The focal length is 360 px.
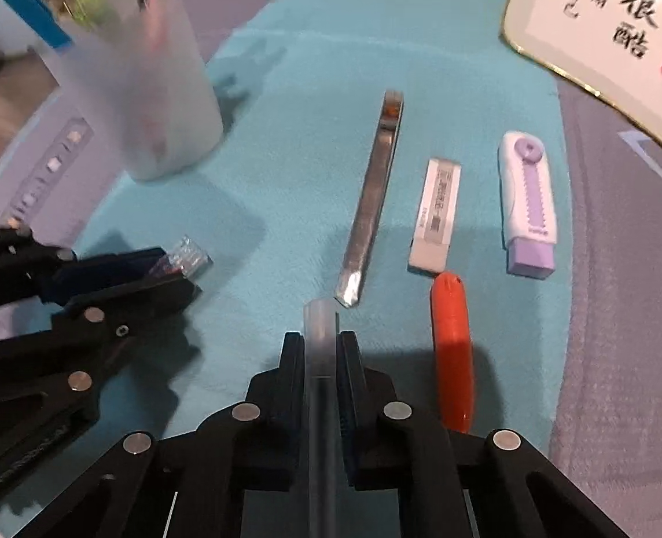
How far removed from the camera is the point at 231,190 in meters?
0.17

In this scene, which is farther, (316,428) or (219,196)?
(219,196)

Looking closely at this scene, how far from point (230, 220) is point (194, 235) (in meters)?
0.02

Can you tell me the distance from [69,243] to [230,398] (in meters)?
0.13

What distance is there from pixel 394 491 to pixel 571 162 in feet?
0.62

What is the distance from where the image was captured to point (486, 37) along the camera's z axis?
0.22 metres

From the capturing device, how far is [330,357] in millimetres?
129

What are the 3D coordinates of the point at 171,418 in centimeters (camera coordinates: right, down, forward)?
(-6.4, 6.2, 12.6)

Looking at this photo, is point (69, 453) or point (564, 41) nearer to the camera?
point (69, 453)

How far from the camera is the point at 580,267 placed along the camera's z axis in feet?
0.46

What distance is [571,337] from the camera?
128 millimetres

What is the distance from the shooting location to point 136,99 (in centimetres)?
12.9

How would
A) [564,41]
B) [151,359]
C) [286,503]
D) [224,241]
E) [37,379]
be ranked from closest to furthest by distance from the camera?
[37,379], [286,503], [151,359], [224,241], [564,41]

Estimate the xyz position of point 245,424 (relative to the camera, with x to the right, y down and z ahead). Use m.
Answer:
(-0.019, 0.036, 0.075)

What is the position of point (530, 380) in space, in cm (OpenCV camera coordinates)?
(8.0, 4.6, 12.3)

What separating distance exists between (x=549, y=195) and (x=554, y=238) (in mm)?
23

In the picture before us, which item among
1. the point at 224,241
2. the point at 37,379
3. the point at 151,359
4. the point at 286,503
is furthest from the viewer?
the point at 224,241

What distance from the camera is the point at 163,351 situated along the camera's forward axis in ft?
0.45

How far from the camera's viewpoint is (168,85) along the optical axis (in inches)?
5.25

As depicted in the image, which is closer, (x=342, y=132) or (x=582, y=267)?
(x=582, y=267)

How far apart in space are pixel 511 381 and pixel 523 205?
0.07 metres

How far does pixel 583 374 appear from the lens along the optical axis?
0.396ft

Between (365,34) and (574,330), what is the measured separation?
23.7cm
